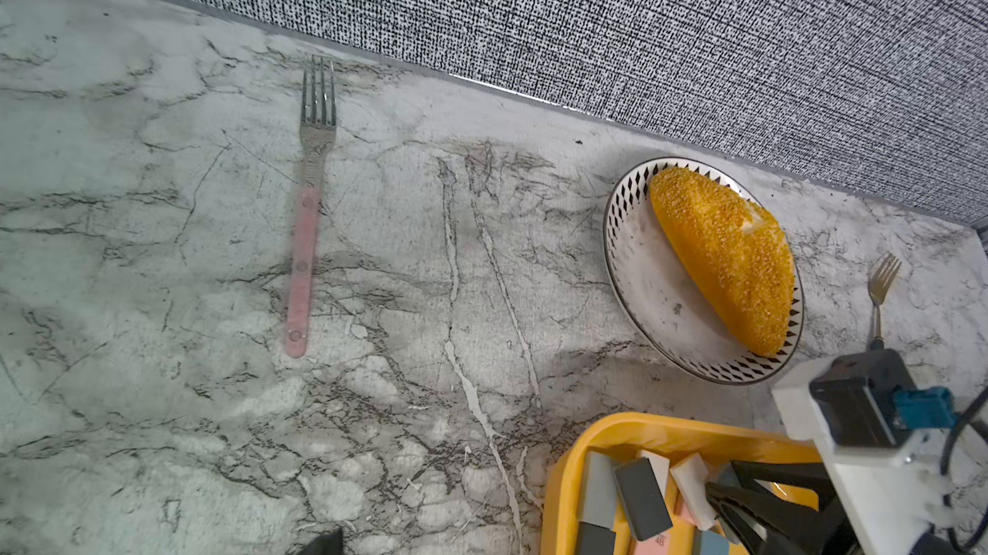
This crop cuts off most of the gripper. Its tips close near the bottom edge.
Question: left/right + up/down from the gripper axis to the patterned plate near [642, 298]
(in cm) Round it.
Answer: Go 9 cm right and 6 cm down.

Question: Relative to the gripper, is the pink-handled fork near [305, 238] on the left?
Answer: yes

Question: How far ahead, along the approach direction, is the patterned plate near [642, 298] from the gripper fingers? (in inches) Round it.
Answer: Looks like 10 in.

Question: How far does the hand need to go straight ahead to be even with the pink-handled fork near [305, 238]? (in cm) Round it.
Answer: Something like 21 cm.

